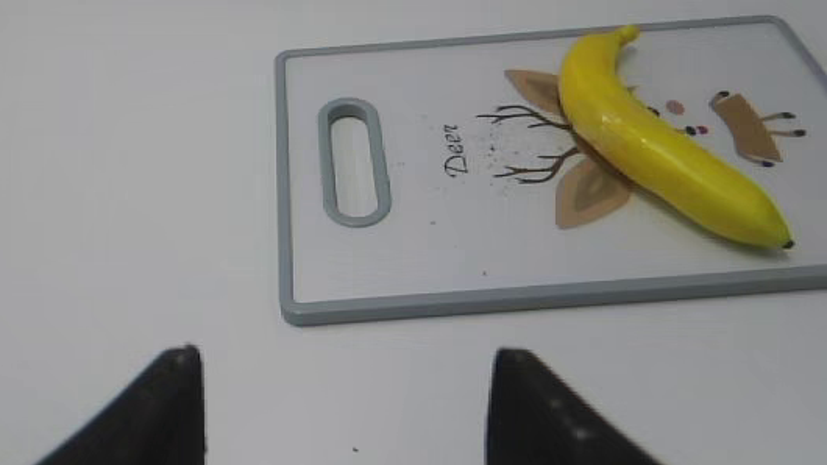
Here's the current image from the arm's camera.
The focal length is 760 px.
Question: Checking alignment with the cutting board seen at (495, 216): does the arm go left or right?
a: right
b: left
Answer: a

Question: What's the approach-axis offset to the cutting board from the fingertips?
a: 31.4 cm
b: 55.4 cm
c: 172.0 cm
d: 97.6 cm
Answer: a

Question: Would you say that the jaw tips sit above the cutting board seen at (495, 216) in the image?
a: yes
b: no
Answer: b

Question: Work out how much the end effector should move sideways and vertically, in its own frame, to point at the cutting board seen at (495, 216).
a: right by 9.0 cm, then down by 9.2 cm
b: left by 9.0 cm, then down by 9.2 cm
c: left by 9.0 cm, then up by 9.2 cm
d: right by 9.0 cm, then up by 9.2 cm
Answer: a

